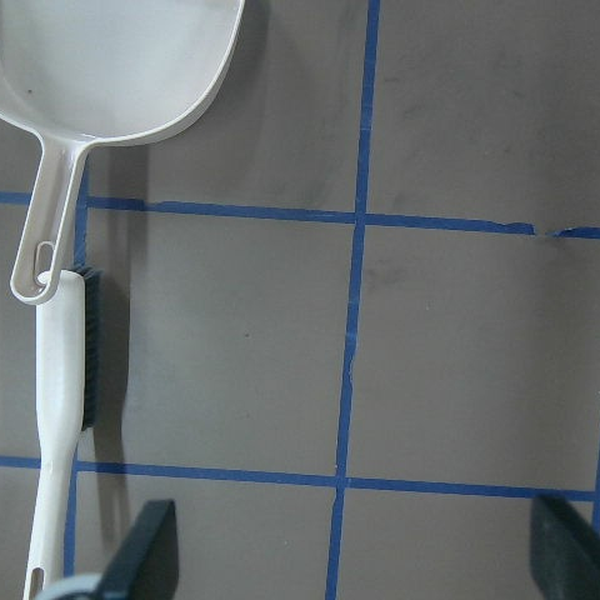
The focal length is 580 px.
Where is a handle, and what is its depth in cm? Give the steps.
Pixel: (48, 230)
Edge pixels: (31, 304), (66, 142)
Span in pixels = √((66 - 31)² + (304 - 142)²) = 166 px
Physical span ≈ 12.6 cm
Distance = focal length × physical span / span in pixels = 580 × 12.6 / 166 = 44.0 cm
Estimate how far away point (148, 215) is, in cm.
50.6
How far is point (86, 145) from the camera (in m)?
0.440
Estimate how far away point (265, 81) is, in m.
0.496
